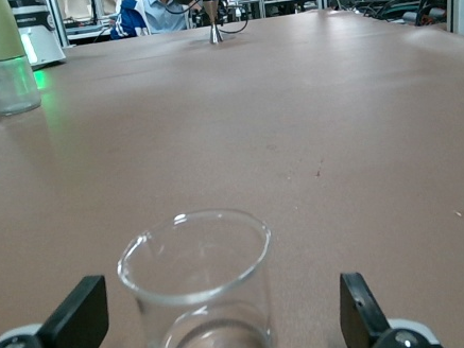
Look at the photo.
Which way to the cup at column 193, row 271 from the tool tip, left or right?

I'd say left.

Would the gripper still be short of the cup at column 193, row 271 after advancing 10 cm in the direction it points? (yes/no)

No.

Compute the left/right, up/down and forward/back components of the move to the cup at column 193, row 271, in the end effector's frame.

Move 2.0 cm left, 2.2 cm down and 5.4 cm forward.

